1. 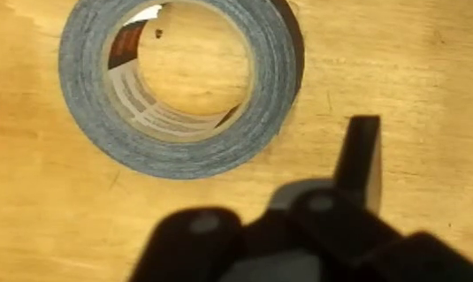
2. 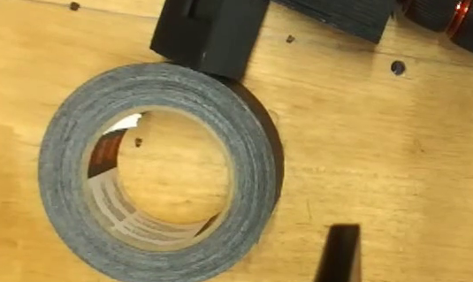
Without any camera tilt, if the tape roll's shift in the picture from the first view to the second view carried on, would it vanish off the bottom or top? bottom
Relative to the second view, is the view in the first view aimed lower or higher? lower
